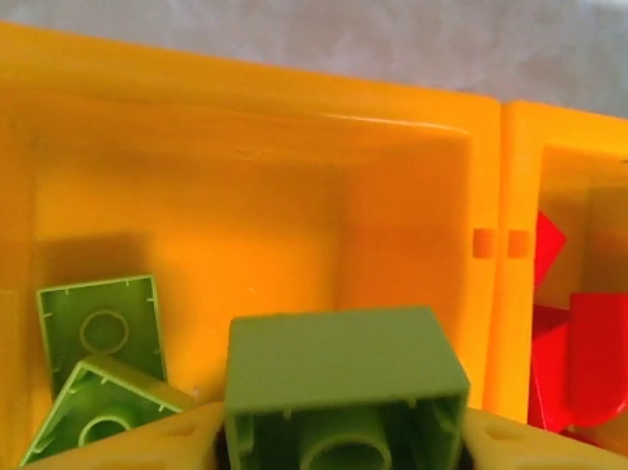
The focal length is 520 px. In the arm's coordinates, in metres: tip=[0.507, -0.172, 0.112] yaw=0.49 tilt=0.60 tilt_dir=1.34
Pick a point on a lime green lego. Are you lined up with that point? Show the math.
Lime green lego: pixel (345, 409)
Going straight down, the gripper lands at: (343, 430)
Offset right in the picture ≈ -0.007 m
Offset up in the picture ≈ 0.010 m
Picture right, in the arm's axes = (cos(yaw), sin(yaw)) = (cos(0.49), sin(0.49)) = (0.882, 0.471)
Picture up, in the arm's axes = (-sin(yaw), cos(yaw)) = (-0.471, 0.882)
Move = offset right · picture right + offset up · picture up = -0.007 · (0.882, 0.471) + 0.010 · (-0.471, 0.882) = (-0.011, 0.006) m
Goal = tip + move = (0.507, -0.172) + (-0.011, 0.006) = (0.496, -0.166) m
Distance to move = √((-0.011)² + 0.006²) = 0.013 m
Lined up (within 0.02 m)? 0.013 < 0.02, so yes
